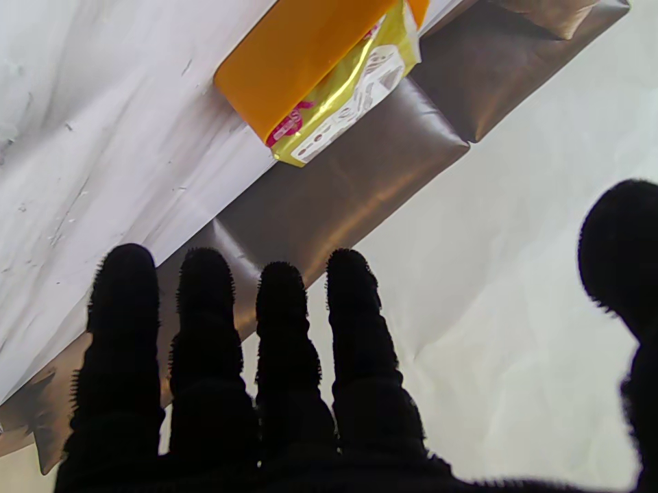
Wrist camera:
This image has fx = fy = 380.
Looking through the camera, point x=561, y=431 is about 0.599 m away.
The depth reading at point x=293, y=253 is 0.586 m.
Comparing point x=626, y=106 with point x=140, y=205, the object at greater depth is point x=626, y=106.
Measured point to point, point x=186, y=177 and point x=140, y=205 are 0.055 m apart.
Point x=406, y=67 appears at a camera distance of 0.308 m.
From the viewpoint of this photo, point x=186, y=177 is 0.369 m away.
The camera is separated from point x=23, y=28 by 0.132 m.
